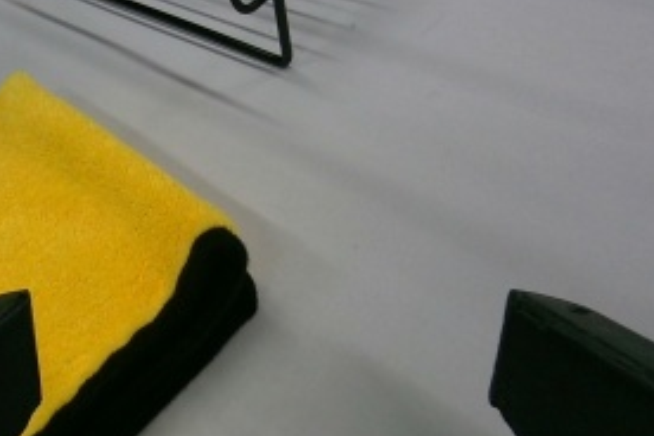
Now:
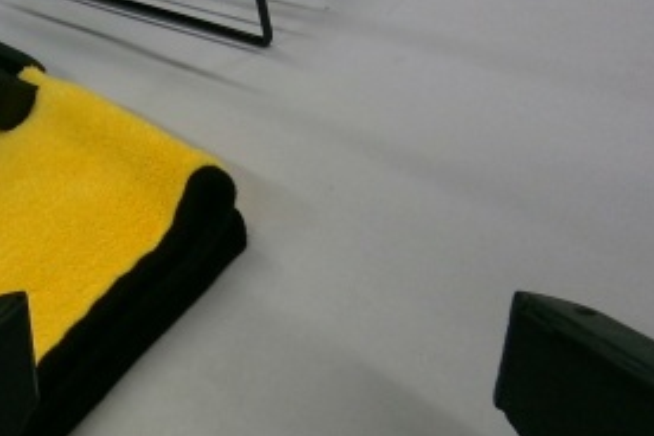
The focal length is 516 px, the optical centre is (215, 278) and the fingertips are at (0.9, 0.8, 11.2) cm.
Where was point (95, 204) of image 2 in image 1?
[89, 255]
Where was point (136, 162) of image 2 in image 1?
[135, 209]
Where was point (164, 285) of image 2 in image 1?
[162, 365]
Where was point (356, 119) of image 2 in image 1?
[384, 163]
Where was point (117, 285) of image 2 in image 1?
[111, 361]
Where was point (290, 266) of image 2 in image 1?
[303, 340]
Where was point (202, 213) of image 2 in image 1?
[209, 281]
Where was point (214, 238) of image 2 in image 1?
[220, 311]
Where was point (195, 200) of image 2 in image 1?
[201, 264]
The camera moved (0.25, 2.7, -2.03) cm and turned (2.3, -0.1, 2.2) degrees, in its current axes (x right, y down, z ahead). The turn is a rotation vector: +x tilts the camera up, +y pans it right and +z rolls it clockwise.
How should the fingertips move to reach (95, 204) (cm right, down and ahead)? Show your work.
Same point in image 1: (89, 255)
Lens distortion: small
With the camera's turn undone = (89, 255) rotated by (-2.3, 0.1, -2.2) degrees = (90, 281)
Parallax in y = 281 - 204 = 77 px
Pixels from centre = 281 - 278 = 3 px
Depth = (focal length * move down - pixels from centre * move ahead) / parallax = (516 * 2.7 - 3 * (-2.03)) / 77 = (1393.2 - (-6.09)) / 77 = 1399.29 / 77 = 18.2 cm
Right of the camera = (x - centre x) * depth / focal length = (95 - 215) * 18.2 / 516 = -4.2 cm
Down from the camera = (y - centre y) * depth / focal length = (204 - 278) * 18.2 / 516 = -2.6 cm
Offset = (right, down, depth) - fingertips = (-4.2, -2.6, 18.2) - (0.9, 0.8, 11.2) = (-5.1, -3.4, 7.0) cm
Between the fingers? no
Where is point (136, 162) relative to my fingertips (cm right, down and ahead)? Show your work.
Same point in image 1: (135, 209)
Lens distortion: small
With the camera's turn undone = (135, 209) rotated by (-2.3, 0.1, -2.2) degrees = (134, 233)
Parallax in y = 233 - 162 = 71 px
Pixels from centre = 233 - 278 = -45 px
Depth = (focal length * move down - pixels from centre * move ahead) / parallax = (516 * 2.7 - (-45) * (-2.03)) / 71 = (1393.2 - 91.35) / 71 = 1301.85 / 71 = 18.3 cm
Right of the camera = (x - centre x) * depth / focal length = (136 - 215) * 18.3 / 516 = -2.8 cm
Down from the camera = (y - centre y) * depth / focal length = (162 - 278) * 18.3 / 516 = -4.1 cm
Offset = (right, down, depth) - fingertips = (-2.8, -4.1, 18.3) - (0.9, 0.8, 11.2) = (-3.7, -4.9, 7.1) cm
Between the fingers? no
